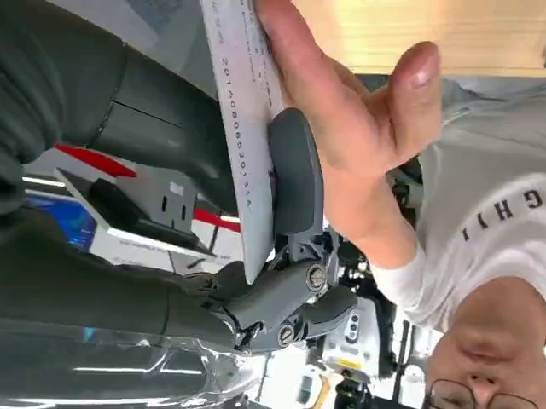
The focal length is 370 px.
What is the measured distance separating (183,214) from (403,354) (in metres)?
1.174

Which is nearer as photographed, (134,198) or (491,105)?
(491,105)

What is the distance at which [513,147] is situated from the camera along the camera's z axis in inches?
25.33

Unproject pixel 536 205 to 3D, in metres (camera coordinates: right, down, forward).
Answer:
(0.423, 0.002, 0.580)

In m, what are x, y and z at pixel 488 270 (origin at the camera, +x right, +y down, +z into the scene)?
(0.344, 0.106, 0.579)

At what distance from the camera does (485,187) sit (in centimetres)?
63.1

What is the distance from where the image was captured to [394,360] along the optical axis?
1.605 m

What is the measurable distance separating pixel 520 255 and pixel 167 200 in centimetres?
88.1

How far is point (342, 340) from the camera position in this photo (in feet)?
5.408

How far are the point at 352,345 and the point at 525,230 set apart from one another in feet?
3.935

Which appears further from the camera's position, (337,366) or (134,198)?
(337,366)

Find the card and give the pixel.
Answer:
(245,129)

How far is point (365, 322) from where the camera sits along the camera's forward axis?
64.41 inches

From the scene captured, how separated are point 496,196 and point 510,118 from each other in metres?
0.163

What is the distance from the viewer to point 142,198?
1.020 metres

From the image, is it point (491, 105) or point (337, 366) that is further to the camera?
point (337, 366)

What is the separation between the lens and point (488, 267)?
57.9 centimetres

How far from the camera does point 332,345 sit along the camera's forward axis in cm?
166.1
